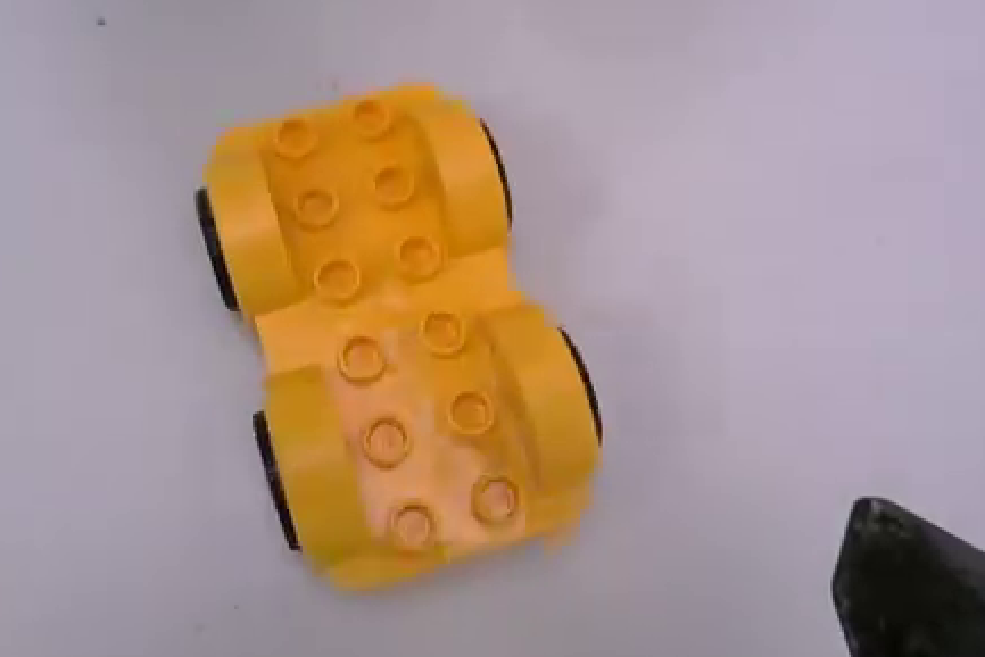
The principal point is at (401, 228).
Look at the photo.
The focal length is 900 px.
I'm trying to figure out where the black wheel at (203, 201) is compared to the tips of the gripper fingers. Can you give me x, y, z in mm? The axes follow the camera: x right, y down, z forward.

(-40, -40, 85)

